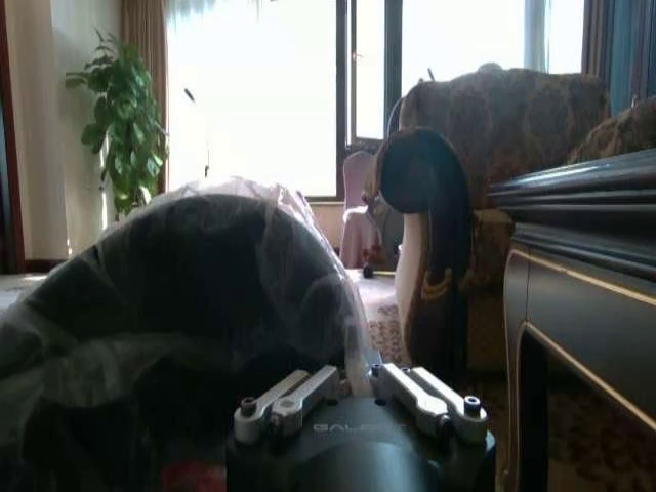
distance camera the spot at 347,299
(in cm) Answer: 21.2 cm
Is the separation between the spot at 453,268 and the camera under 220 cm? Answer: yes
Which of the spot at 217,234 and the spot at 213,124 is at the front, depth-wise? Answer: the spot at 217,234
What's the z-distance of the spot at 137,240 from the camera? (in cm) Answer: 19.9 cm
